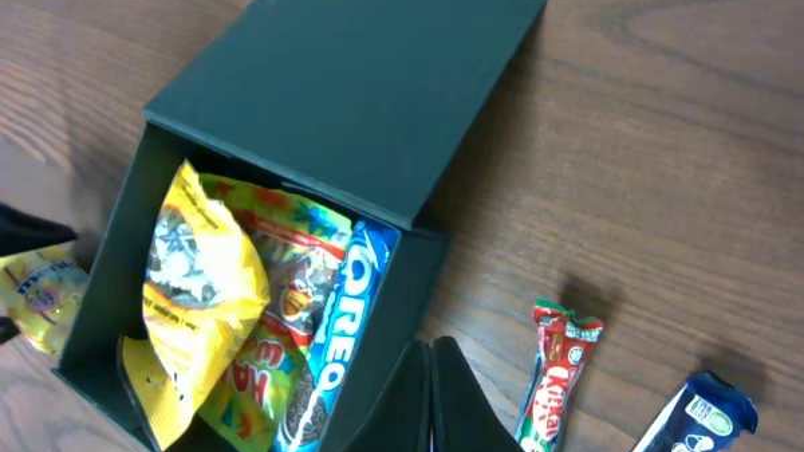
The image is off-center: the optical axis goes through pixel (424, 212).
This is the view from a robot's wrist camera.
how far is the Oreo pack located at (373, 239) from the camera along each axis (x right, y down, z forward)? give three numbers in millimetres. (-31, 16, 262)
In millimetres, what are the coordinates of the yellow packet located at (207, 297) in a camera-aligned frame (x right, y down, z forward) whose origin is the gripper's fingertip point? (-143, 20, 189)
